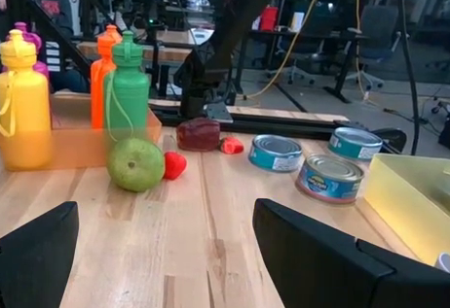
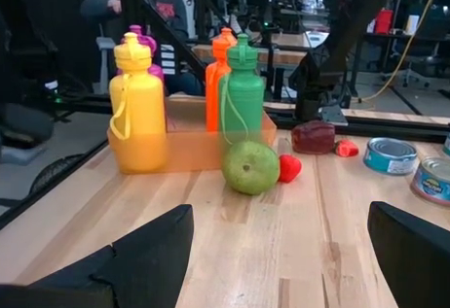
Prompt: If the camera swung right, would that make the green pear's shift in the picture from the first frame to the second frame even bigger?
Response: No

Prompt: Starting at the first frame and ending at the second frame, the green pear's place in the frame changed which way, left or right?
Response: Right

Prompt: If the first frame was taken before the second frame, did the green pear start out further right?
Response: No

